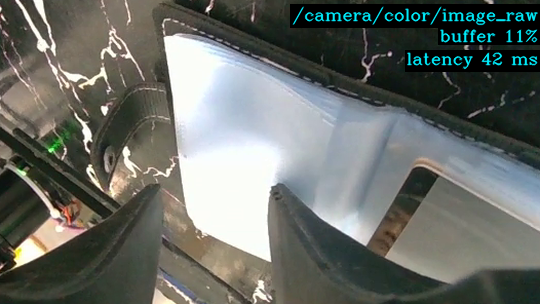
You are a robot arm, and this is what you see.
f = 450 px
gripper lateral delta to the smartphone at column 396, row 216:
0.05 m to the right
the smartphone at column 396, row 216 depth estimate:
0.12 m
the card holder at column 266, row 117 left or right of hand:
right
